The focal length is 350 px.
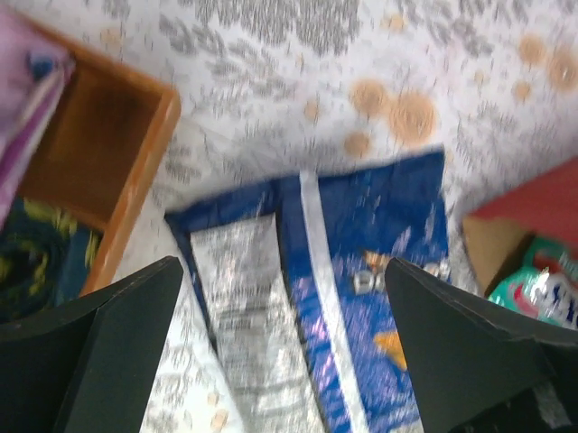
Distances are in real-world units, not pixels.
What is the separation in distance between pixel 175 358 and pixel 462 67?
332 mm

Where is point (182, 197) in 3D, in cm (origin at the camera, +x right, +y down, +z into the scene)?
(-7.7, -1.7, 24.8)

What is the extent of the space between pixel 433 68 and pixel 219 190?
0.21 m

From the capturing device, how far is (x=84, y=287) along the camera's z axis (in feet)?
0.62

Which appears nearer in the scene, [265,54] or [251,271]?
[251,271]

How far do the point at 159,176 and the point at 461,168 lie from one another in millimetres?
248

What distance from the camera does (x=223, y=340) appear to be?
0.802 feet

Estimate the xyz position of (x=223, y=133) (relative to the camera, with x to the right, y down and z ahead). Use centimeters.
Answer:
(-4.9, -6.4, 25.3)

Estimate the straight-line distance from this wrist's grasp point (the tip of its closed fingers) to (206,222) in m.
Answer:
0.10

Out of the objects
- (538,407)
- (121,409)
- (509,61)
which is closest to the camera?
(538,407)

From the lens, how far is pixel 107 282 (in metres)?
0.22

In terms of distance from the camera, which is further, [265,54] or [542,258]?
[542,258]

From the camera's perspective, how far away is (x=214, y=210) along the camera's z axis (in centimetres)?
23.6

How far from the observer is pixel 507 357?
0.230 ft

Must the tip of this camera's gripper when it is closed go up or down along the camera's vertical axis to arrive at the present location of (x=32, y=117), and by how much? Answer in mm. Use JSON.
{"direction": "up", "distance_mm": 67}

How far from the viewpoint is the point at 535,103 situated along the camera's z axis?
32.2 centimetres

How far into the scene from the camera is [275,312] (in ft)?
0.75

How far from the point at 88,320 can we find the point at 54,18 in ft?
0.76

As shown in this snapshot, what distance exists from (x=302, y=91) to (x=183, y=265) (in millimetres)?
156

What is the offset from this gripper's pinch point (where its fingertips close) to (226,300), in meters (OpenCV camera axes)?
(-0.041, 0.035, 0.090)

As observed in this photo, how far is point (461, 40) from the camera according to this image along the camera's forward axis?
0.982ft

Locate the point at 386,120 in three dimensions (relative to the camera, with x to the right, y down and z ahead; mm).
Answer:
(77, -82, 285)

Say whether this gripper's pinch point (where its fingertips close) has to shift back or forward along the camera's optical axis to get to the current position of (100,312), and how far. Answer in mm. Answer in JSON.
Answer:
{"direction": "back", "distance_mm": 60}

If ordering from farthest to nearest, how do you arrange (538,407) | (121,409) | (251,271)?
1. (251,271)
2. (121,409)
3. (538,407)

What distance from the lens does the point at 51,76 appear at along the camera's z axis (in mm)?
165

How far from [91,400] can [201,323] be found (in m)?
0.17

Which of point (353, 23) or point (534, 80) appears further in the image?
point (534, 80)
